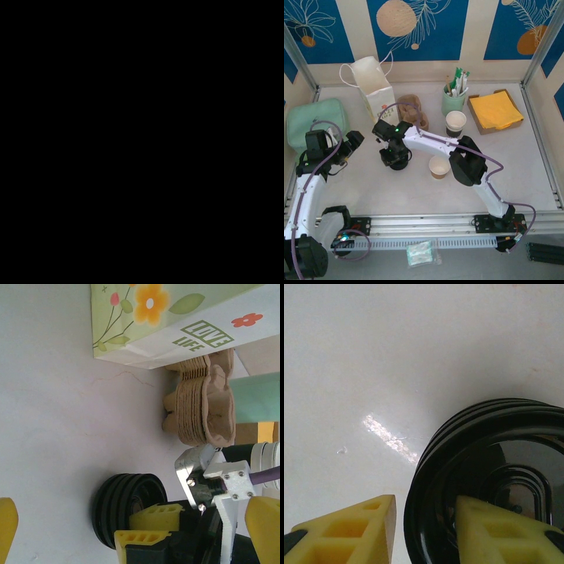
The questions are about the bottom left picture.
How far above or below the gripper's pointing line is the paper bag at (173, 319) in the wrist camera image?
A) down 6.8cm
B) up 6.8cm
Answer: B) up 6.8cm
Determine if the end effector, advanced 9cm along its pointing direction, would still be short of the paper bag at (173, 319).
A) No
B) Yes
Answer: B) Yes
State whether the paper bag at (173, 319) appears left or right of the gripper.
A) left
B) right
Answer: B) right
